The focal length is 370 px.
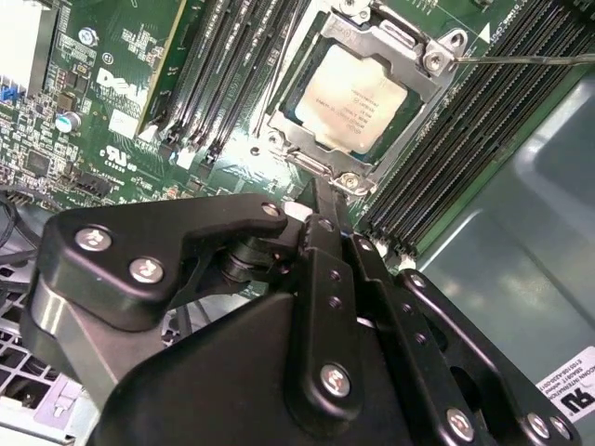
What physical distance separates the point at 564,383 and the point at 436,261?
0.10m

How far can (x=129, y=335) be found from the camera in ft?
0.22

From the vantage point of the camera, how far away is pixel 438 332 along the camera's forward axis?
0.11m

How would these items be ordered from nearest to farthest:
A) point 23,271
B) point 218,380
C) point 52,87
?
point 218,380
point 52,87
point 23,271

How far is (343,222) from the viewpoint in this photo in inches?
5.43

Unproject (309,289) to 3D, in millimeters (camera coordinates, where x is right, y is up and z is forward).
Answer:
(3, -15, 83)

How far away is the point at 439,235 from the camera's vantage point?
0.725ft

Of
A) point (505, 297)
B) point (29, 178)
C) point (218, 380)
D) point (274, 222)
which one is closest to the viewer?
point (218, 380)

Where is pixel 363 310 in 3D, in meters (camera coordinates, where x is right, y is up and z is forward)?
(0.019, -0.025, 0.102)

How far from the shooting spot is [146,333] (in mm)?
69

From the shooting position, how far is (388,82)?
6.79 inches

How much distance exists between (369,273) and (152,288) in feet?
0.21

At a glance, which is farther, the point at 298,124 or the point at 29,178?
the point at 29,178

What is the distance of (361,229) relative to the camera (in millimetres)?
216

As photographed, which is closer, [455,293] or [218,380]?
[218,380]

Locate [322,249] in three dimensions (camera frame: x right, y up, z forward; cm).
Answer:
(0.8, -0.8, 10.7)

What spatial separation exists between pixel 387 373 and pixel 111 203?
0.19 m

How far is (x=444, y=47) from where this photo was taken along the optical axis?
168 mm

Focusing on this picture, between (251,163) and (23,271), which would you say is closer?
(251,163)

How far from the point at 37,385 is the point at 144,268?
19.8cm

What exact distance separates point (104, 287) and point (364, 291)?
0.07 meters

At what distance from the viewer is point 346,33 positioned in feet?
0.51
